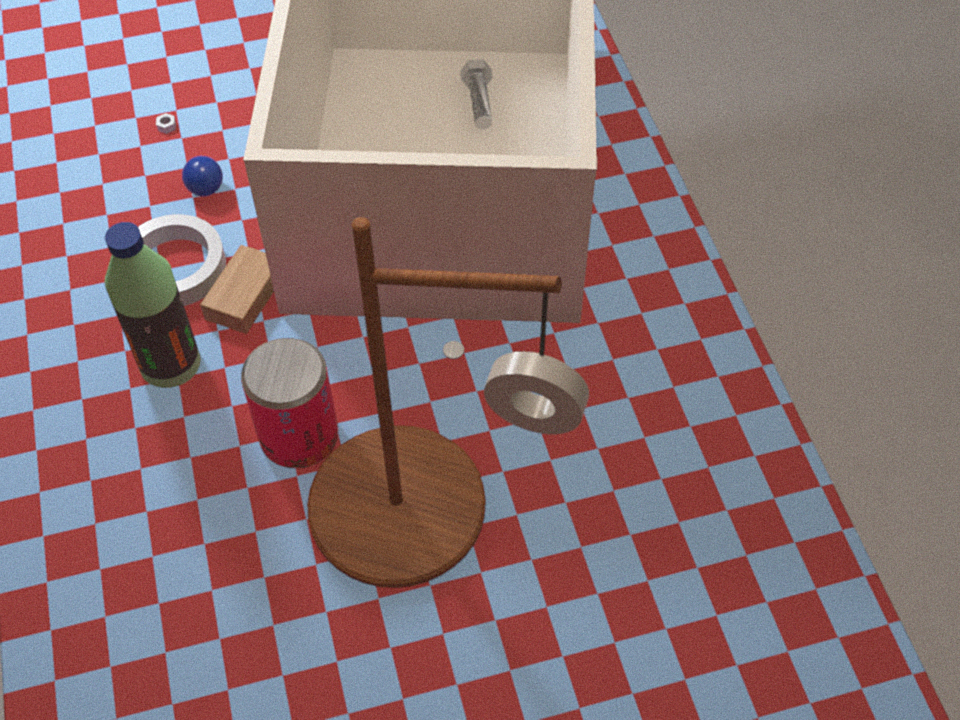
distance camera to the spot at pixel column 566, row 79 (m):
1.4
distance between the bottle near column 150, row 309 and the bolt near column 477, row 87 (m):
0.5
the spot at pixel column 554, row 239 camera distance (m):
1.1
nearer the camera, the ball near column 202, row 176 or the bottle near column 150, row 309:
bottle
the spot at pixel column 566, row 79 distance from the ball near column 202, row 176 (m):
0.4
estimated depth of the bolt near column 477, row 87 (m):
1.4
